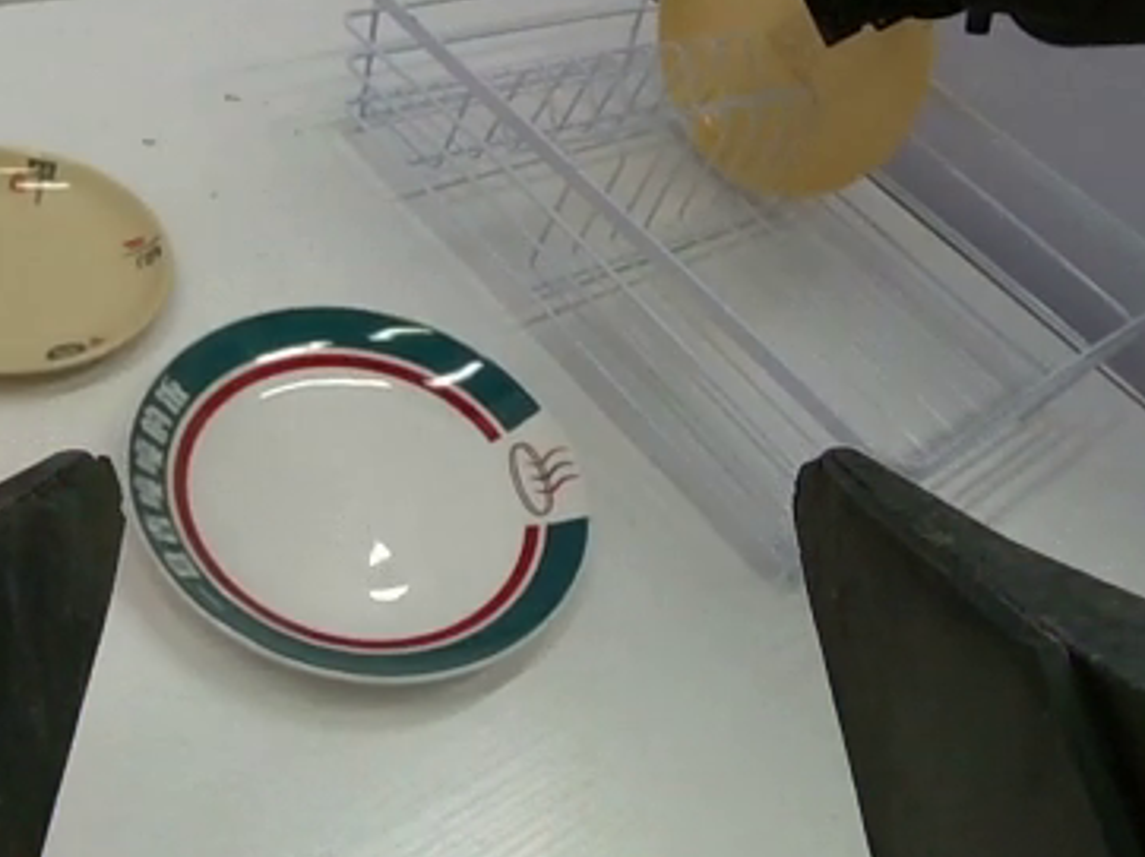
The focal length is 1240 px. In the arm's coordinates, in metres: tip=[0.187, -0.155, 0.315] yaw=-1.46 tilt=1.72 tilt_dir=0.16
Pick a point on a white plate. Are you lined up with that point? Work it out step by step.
White plate: at (352, 491)
Where the gripper would land if it went straight down: below the image
Offset right in the image ≈ 0.025 m
Offset up in the image ≈ 0.256 m
Image right, in the arm's axes = (cos(yaw), sin(yaw)) = (cos(-1.46), sin(-1.46)) = (0.111, -0.994)
Image up, in the arm's axes = (-sin(yaw), cos(yaw)) = (0.994, 0.111)
Move = offset right · image right + offset up · image up = 0.025 · (0.111, -0.994) + 0.256 · (0.994, 0.111) = (0.257, 0.004) m
Target = tip + move = (0.187, -0.155) + (0.257, 0.004) = (0.444, -0.151) m
Length of the move = √(0.257² + 0.004²) = 0.257 m
Lined up (within 0.02 m)? 0.257 ≥ 0.02, so no
